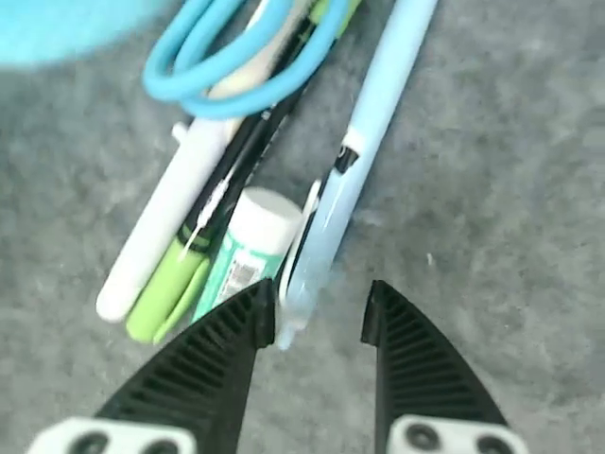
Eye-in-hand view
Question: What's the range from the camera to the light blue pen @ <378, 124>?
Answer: The light blue pen @ <378, 124> sits about 122 millimeters away.

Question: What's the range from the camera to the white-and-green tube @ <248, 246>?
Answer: The white-and-green tube @ <248, 246> sits about 126 millimeters away.

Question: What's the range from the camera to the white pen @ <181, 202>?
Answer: The white pen @ <181, 202> sits about 131 millimeters away.

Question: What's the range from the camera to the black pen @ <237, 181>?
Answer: The black pen @ <237, 181> sits about 128 millimeters away.

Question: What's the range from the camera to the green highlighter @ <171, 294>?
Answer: The green highlighter @ <171, 294> sits about 138 millimeters away.

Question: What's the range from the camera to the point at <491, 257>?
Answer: The point at <491, 257> sits about 141 millimeters away.

